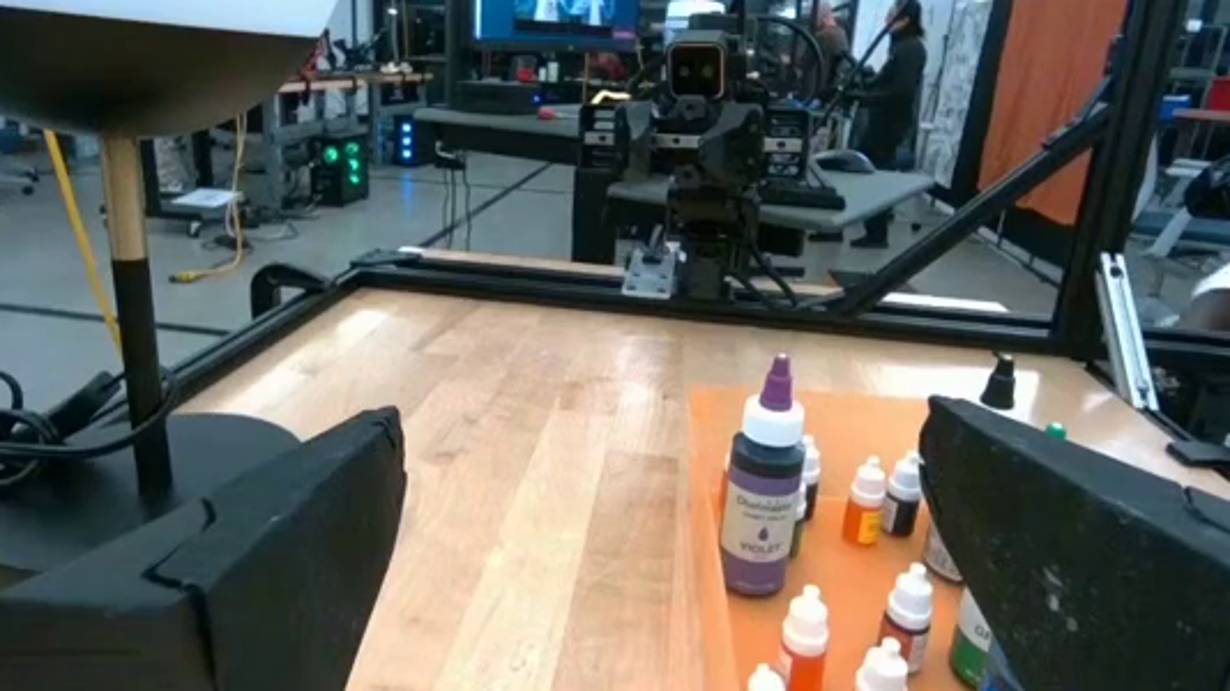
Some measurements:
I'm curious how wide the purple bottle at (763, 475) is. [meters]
0.033 m

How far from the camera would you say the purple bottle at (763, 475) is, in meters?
0.348 m

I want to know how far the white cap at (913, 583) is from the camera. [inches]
12.5 in

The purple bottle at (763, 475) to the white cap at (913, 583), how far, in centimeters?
7.6 cm

